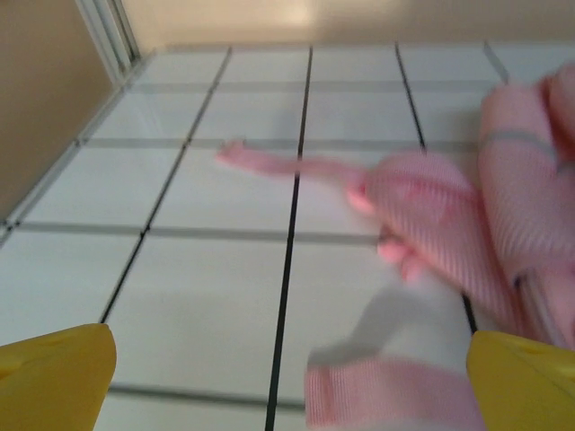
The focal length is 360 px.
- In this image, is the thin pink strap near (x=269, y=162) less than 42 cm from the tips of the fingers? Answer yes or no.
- Yes.
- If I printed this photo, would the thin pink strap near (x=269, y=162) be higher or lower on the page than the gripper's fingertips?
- Higher.
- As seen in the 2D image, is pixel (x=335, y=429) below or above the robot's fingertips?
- Below.
